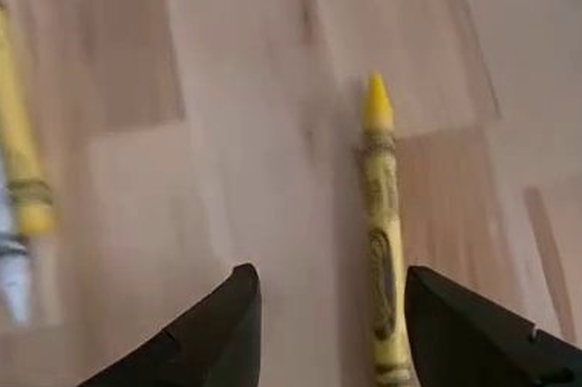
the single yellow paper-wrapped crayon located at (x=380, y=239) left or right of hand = right
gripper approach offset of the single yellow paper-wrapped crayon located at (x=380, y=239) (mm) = 24
